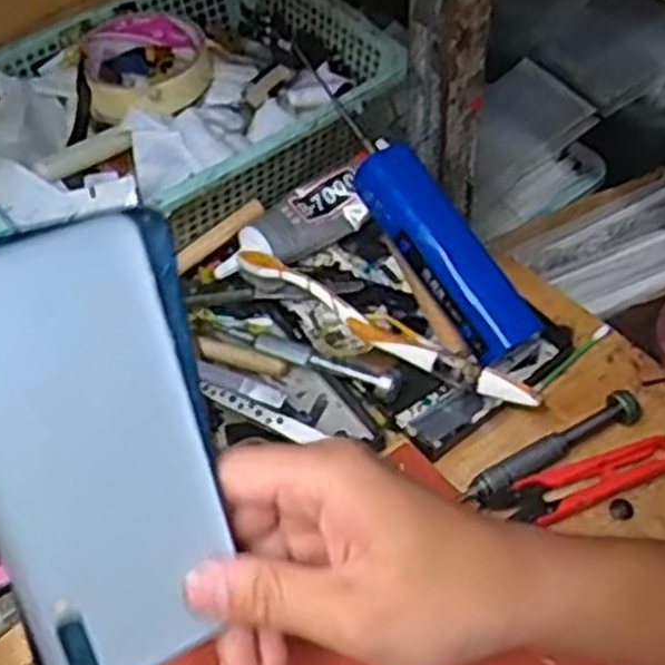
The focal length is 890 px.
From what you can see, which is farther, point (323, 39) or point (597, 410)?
point (323, 39)

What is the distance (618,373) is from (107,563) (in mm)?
294

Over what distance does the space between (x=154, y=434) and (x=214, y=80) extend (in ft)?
1.096

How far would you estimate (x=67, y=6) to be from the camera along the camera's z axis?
572mm

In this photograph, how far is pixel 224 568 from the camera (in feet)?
1.029

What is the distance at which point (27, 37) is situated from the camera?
0.565 metres

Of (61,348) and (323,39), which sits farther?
(323,39)

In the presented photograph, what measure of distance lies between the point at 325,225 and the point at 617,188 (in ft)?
0.894

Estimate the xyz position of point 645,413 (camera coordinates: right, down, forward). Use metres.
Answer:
(0.159, 0.041, 0.457)

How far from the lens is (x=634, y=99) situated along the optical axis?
73.1cm

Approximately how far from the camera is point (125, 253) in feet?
0.916

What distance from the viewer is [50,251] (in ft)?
0.882

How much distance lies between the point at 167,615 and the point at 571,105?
21.73 inches

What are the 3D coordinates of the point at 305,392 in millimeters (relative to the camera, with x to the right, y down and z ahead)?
(-15, 32, 480)

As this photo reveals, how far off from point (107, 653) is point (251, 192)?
0.293m

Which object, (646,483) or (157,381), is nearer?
(157,381)

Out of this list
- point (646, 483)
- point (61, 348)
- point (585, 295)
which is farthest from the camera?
point (585, 295)

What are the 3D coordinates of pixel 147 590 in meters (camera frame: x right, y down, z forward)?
(-0.064, 0.089, 0.307)

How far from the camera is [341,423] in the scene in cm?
46.3

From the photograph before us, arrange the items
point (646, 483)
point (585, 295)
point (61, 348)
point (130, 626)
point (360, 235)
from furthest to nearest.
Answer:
1. point (585, 295)
2. point (360, 235)
3. point (646, 483)
4. point (130, 626)
5. point (61, 348)

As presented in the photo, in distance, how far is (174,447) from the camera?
0.302 meters

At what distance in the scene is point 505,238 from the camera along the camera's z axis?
66.7 centimetres

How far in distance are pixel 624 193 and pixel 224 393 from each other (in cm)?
37.6
